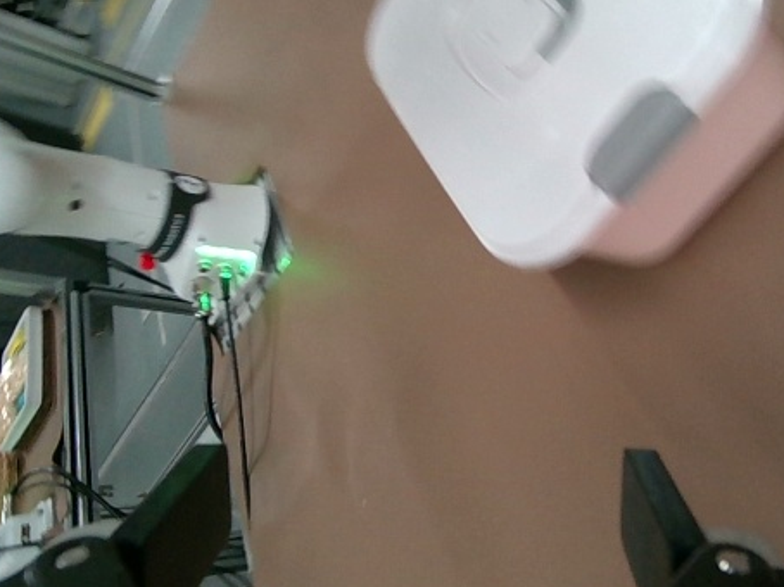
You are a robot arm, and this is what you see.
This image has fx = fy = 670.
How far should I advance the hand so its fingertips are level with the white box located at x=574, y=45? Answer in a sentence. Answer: Only counting the approach direction, the white box located at x=574, y=45 is forward of the fingertip plane by 11.4 inches.
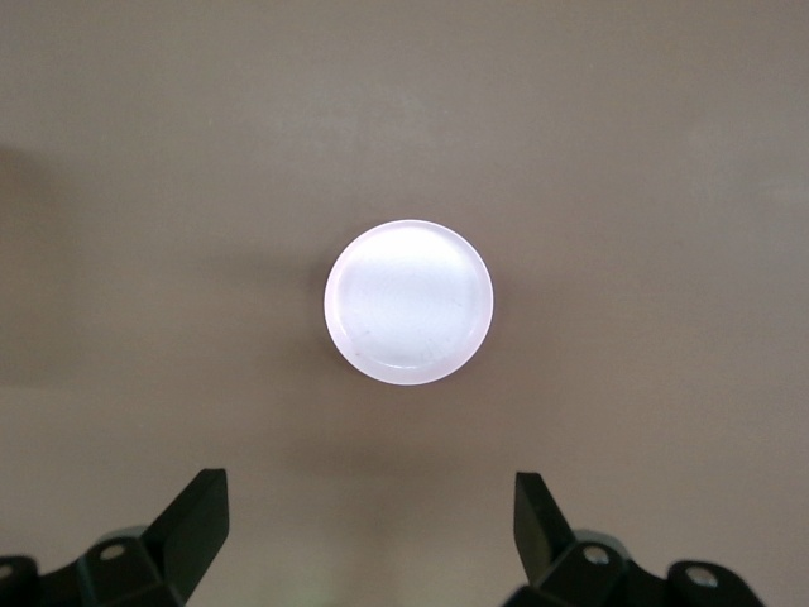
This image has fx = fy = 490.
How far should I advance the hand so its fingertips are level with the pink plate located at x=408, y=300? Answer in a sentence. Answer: Only counting the approach direction, the pink plate located at x=408, y=300 is forward of the fingertip plane by 15.2 inches.
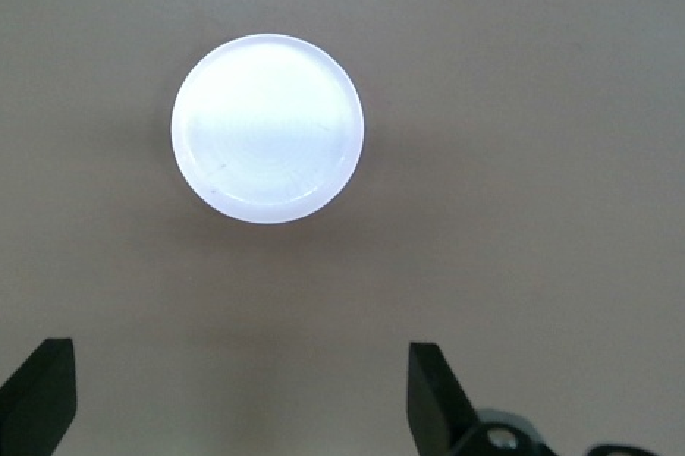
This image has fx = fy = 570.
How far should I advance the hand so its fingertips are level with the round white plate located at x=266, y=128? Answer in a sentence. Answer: Only counting the approach direction, the round white plate located at x=266, y=128 is forward of the fingertip plane by 15.8 inches.
